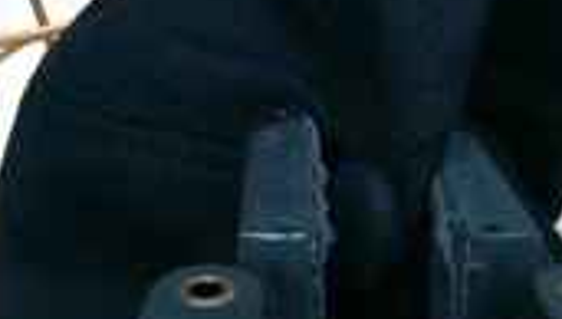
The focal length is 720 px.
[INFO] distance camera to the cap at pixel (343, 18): 106 millimetres
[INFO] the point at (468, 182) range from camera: 89 millimetres
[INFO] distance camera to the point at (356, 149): 101 millimetres
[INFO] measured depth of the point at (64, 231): 132 millimetres
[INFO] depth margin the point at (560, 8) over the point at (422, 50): 64 millimetres
